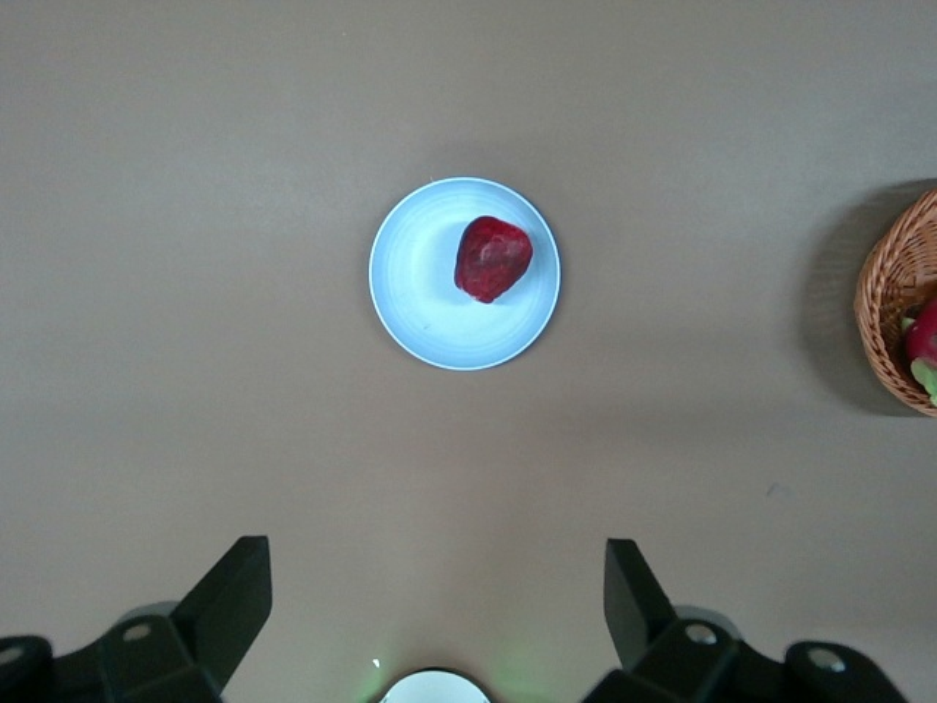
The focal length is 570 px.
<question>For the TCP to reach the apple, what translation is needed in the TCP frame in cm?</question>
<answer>Should be 2.7 centimetres to the right, 12.1 centimetres up and 36.7 centimetres forward.</answer>
